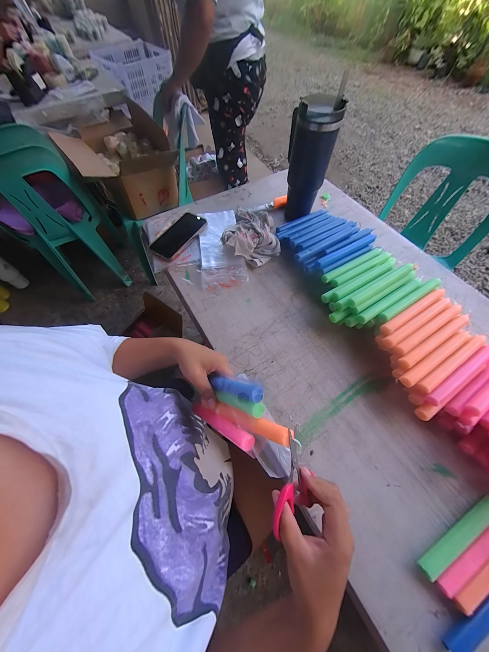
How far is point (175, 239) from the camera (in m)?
0.55
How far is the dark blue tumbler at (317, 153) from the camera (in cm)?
50.1
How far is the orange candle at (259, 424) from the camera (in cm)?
28.7
